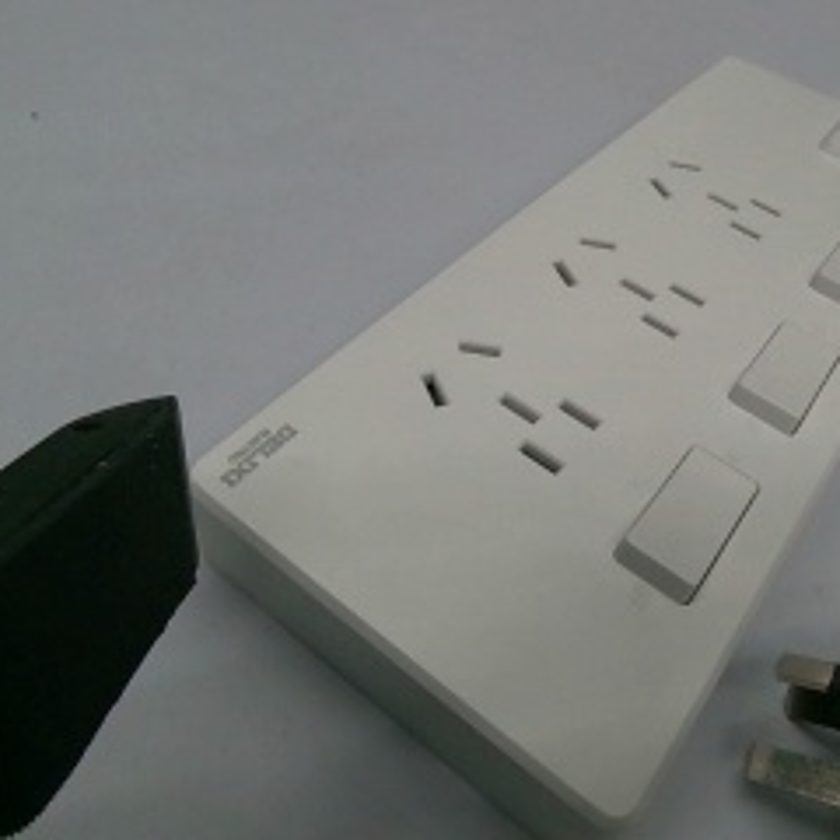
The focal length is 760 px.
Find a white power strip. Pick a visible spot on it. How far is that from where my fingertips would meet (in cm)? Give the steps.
Where the fingertips would meet: pixel (565, 434), depth: about 11.2 cm
White power strip: pixel (516, 498), depth: about 12.9 cm
Ahead = object depth - fingertip depth = 12.9 - 11.2 = 1.7 cm
Right of the fingertips: about -0.7 cm
Down from the fingertips: about 1.1 cm
Total distance = sqrt(ahead^2 + right^2 + down^2) = sqrt(1.7^2 + (-0.7)^2 + 1.1^2) = 2.1 cm
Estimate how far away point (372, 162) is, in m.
0.223
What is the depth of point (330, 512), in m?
0.124
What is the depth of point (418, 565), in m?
0.120
